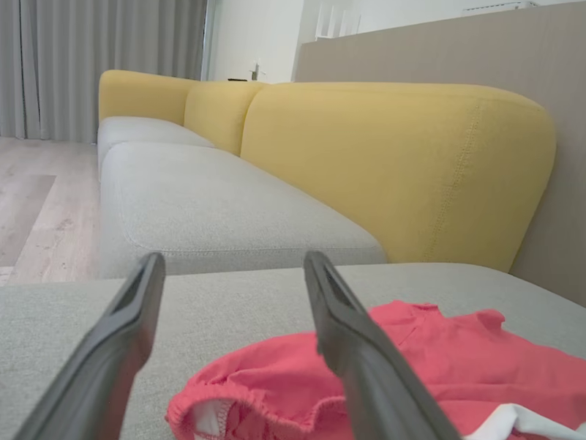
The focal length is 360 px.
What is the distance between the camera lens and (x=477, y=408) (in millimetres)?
236

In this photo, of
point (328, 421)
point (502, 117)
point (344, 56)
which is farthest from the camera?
point (344, 56)

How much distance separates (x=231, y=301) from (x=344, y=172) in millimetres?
697

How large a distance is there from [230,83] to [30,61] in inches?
82.26

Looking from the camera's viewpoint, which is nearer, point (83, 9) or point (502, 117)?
point (502, 117)

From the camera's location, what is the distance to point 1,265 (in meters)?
0.954

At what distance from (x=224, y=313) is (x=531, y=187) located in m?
0.771

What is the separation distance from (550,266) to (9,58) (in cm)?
368.5

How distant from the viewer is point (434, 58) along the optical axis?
117.2cm

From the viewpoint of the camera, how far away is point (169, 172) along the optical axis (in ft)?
3.058

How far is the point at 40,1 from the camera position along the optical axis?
2.619 meters

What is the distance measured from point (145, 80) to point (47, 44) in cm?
113.3

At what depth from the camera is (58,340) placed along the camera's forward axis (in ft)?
0.824

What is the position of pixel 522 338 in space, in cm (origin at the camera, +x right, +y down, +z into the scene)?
(23.7, 12.4, 40.2)

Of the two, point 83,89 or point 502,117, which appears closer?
point 502,117

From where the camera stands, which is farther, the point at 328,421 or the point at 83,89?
the point at 83,89

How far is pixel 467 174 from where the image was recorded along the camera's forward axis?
75.3 centimetres

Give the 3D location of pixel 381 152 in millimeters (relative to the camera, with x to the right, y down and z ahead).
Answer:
(204, -158, 896)

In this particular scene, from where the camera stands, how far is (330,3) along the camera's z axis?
6.099ft

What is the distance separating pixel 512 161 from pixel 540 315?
38.6cm

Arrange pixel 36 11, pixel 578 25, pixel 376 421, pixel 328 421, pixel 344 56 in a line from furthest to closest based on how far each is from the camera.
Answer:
pixel 36 11
pixel 344 56
pixel 578 25
pixel 328 421
pixel 376 421

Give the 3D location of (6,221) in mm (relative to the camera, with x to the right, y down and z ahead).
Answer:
(-1122, 2, 1233)

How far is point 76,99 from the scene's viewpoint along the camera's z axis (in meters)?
2.956
